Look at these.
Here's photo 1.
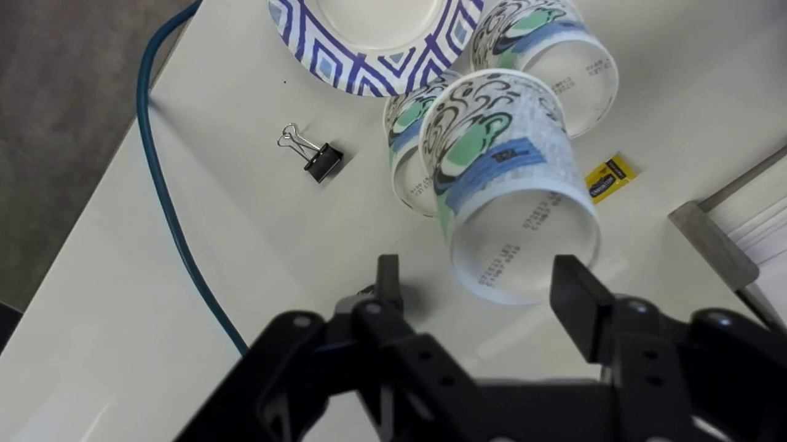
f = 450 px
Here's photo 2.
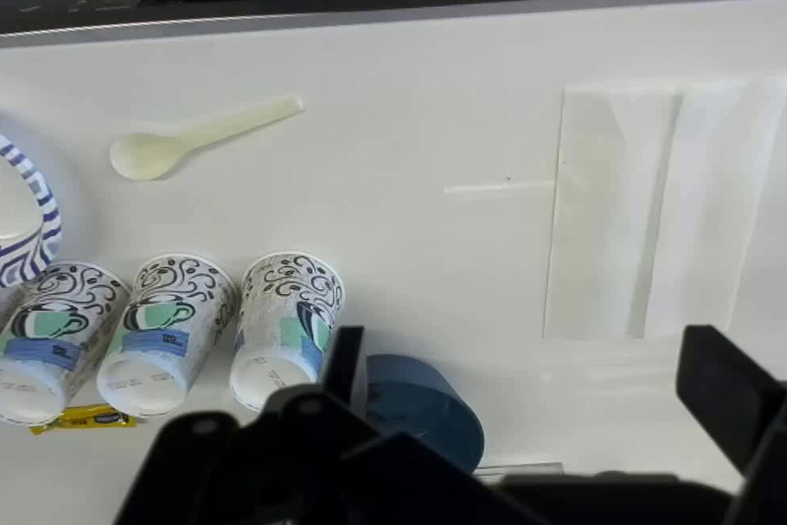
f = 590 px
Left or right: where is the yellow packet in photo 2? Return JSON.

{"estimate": "left"}

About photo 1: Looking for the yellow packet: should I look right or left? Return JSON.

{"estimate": "right"}

